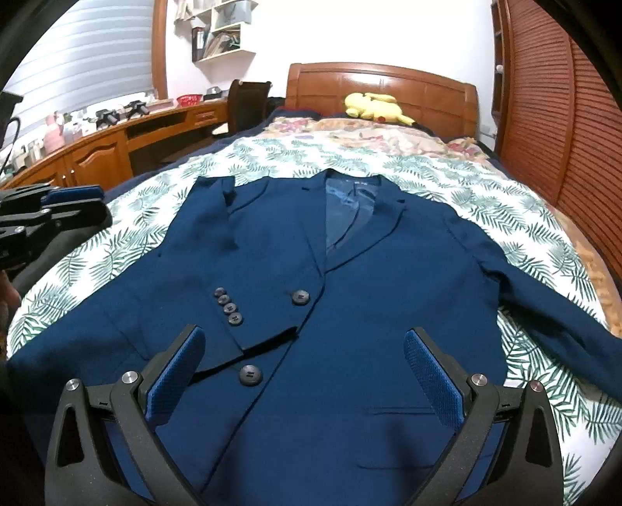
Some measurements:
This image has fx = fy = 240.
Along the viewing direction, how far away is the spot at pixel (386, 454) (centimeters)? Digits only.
11.4
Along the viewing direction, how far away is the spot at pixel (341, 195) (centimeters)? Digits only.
45.1
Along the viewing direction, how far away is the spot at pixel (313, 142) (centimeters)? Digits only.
95.4
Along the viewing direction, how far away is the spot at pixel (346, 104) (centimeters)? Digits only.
132.8
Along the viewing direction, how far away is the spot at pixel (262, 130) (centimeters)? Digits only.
123.7
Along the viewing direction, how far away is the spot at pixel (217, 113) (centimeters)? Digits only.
151.7
